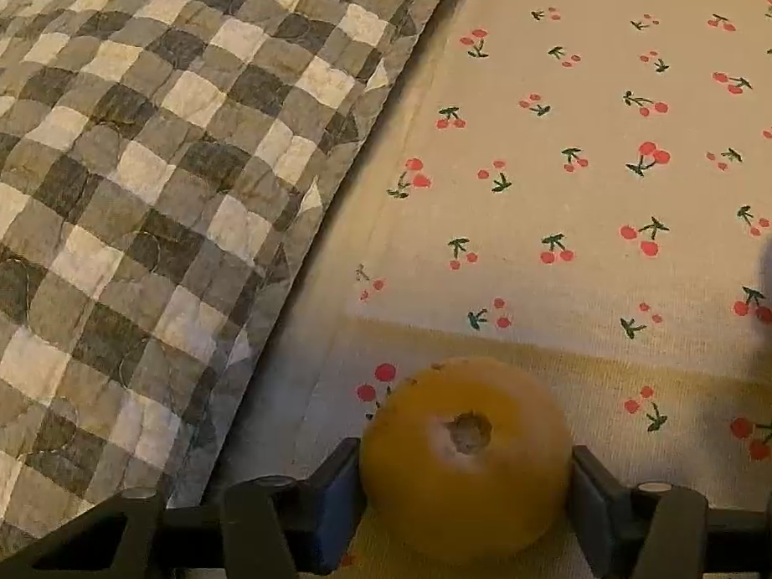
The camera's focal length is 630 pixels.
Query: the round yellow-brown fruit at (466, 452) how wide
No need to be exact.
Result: Roughly 5 centimetres.
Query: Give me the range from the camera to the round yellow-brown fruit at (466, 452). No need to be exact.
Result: Roughly 13 centimetres from the viewpoint.
